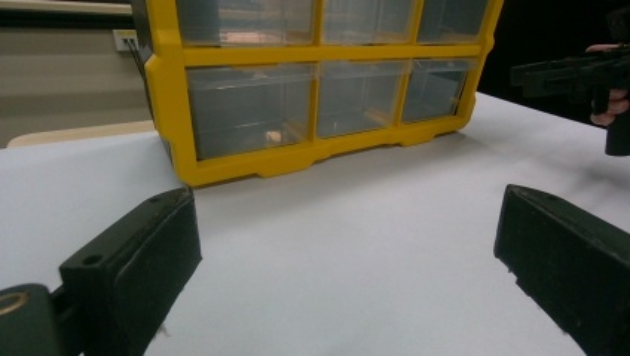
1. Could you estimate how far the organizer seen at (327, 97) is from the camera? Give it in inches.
~13.1 in
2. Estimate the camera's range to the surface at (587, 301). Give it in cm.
~7.0 cm
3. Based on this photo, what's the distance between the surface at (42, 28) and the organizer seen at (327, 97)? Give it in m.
~1.371 m
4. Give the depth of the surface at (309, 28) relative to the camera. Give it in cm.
~28.4 cm
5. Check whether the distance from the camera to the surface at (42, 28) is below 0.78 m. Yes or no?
no
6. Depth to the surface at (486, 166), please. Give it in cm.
~37.9 cm
